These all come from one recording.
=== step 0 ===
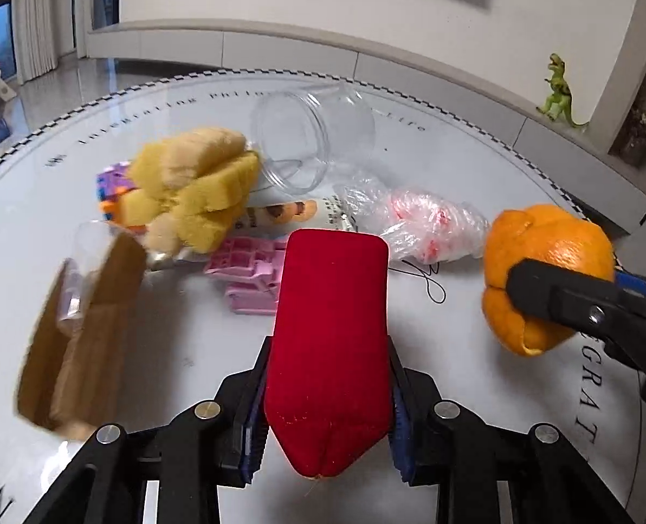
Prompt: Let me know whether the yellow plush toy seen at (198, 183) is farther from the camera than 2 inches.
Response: yes

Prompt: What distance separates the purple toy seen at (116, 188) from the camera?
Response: around 7.2 inches

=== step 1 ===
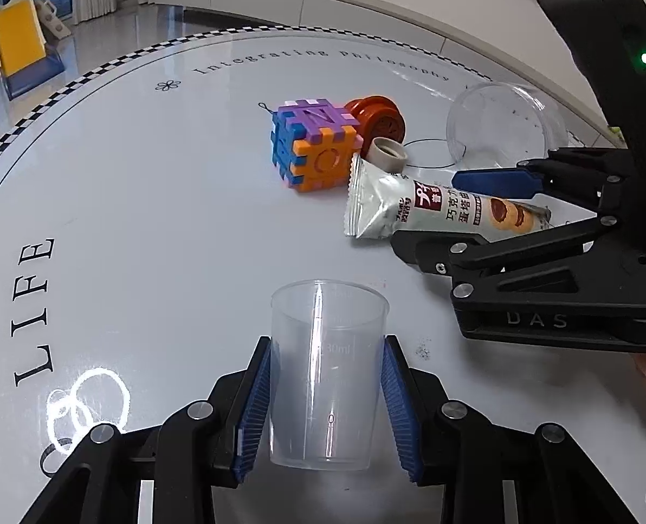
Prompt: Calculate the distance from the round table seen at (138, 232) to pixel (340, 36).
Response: around 17.5 inches

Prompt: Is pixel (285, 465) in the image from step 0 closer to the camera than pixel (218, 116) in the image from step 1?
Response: yes

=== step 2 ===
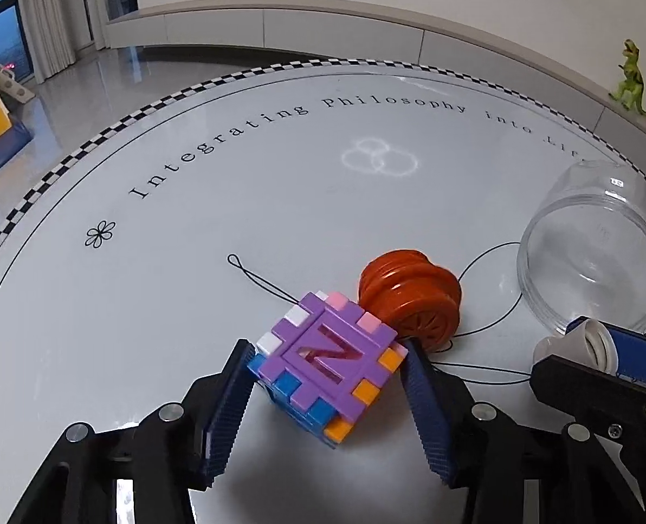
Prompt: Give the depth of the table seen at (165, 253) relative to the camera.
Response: around 6.8 inches

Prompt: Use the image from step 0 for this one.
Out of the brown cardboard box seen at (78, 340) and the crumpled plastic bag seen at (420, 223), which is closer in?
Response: the brown cardboard box

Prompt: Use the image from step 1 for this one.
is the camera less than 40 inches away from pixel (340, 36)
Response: yes

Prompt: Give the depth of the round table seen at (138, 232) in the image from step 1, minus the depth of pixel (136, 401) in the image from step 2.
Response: 1.5 inches

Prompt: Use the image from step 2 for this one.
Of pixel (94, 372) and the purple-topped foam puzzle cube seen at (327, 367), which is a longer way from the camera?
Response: pixel (94, 372)

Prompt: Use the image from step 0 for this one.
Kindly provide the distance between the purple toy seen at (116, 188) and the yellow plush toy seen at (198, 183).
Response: around 3.9 inches

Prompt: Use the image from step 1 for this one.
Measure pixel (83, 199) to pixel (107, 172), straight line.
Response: around 1.0 inches

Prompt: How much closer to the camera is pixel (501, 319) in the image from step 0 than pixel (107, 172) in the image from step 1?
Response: 2.7 inches

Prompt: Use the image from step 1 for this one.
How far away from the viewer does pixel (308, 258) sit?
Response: around 6.6 inches

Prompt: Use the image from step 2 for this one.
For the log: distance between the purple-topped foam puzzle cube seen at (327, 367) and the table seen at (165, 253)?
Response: around 4.8 inches

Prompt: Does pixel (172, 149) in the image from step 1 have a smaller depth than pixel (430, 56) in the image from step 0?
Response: yes

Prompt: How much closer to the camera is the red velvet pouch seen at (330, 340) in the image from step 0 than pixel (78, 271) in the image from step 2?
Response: 3.0 inches

